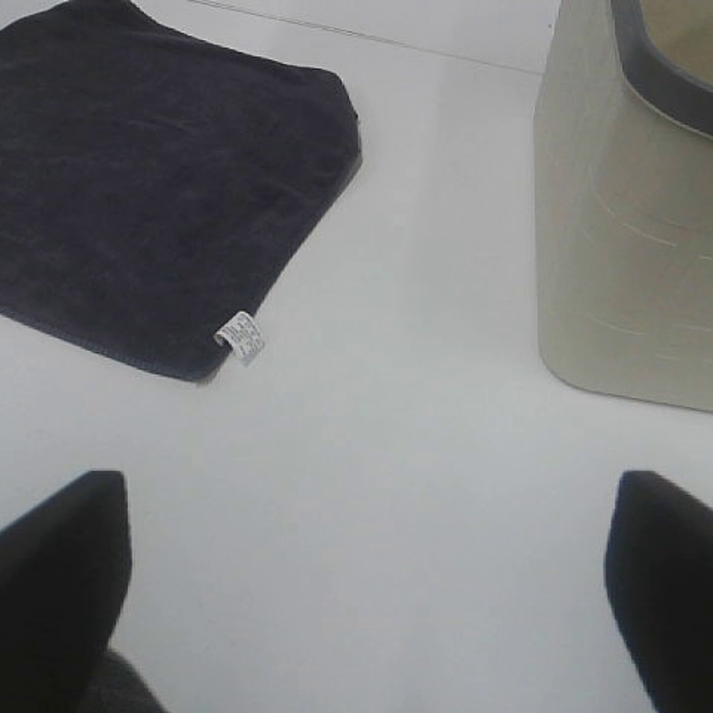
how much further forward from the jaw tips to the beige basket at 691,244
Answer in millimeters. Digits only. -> 233
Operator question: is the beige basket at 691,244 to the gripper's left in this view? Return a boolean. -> false
